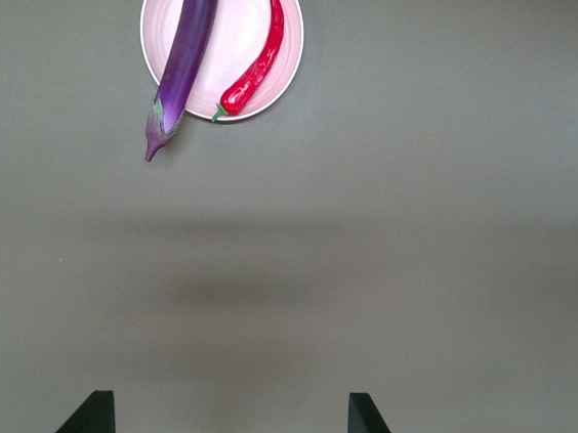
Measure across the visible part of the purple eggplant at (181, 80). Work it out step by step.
Real size ~ 3.6 cm
Opposite edges: (162, 75), (193, 84)
Apparent size = sqrt((193 - 162)**2 + (84 - 75)**2) = 32 px
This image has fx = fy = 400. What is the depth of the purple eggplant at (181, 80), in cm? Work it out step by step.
Distance = focal length * real size / apparent size = 400 * 3.6 / 32 = 45.0 cm
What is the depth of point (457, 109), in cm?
53.3
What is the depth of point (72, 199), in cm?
54.3
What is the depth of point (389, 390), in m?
0.639
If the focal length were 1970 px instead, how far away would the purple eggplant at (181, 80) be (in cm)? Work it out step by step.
Distance = focal length * real size / apparent size = 1970 * 3.6 / 32 = 221.6 cm
